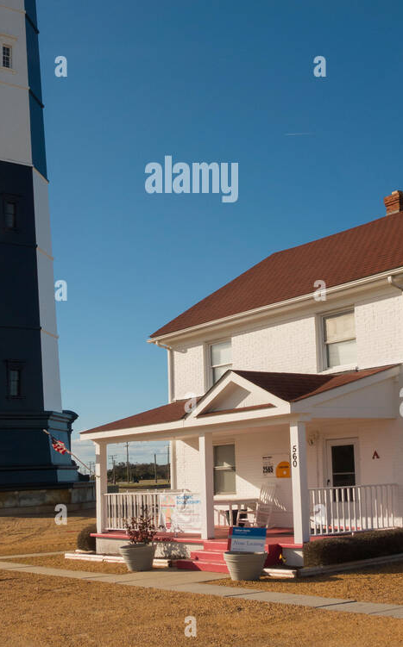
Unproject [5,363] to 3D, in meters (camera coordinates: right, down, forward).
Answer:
(-7.30, 1.45, 34.00)

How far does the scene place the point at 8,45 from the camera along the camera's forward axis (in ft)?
117

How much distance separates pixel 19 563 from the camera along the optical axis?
69.4 ft

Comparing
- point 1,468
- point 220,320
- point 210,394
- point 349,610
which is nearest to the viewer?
point 349,610

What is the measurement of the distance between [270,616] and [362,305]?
906cm

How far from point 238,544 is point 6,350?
1940cm

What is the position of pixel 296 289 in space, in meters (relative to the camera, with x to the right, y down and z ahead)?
(2.31, -0.85, 22.14)

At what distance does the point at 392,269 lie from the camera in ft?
60.8

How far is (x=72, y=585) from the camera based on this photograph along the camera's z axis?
16663 mm

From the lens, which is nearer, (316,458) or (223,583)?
(223,583)

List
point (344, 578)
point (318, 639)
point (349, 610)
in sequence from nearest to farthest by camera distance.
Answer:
1. point (318, 639)
2. point (349, 610)
3. point (344, 578)

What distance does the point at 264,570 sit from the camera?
16735 mm

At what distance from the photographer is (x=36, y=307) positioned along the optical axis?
3503cm

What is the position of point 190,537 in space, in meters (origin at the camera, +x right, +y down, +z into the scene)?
(-0.24, 4.53, 19.96)

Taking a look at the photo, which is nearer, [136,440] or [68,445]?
[136,440]

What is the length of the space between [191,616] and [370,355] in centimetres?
861

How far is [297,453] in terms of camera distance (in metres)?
17.1

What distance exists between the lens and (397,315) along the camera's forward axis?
19.0m

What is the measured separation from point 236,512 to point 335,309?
4.99m

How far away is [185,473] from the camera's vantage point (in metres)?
25.2

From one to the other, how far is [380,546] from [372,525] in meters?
1.19

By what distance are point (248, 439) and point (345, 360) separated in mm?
3484

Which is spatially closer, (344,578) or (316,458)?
(344,578)
